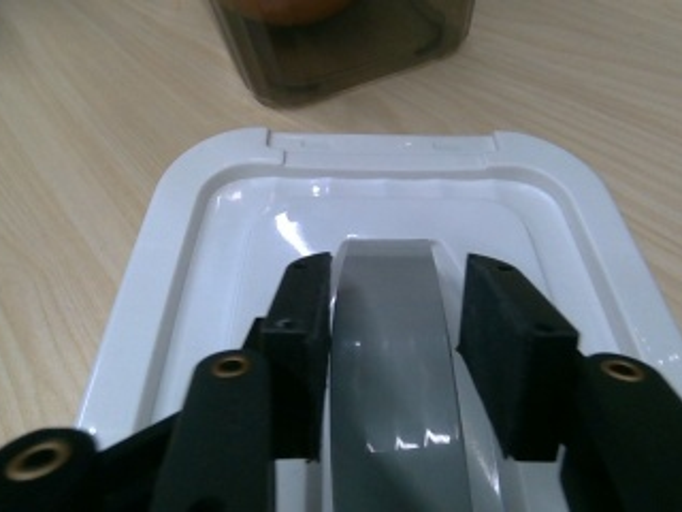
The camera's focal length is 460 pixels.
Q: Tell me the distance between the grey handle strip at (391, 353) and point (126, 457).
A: ~1.8 inches
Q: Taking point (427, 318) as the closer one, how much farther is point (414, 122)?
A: ~5.2 inches
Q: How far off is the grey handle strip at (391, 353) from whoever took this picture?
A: ~3.4 inches
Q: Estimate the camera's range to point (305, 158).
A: ~7.1 inches
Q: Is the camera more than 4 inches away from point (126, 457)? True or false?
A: false
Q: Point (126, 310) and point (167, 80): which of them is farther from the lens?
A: point (167, 80)
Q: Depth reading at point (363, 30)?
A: ~8.5 inches
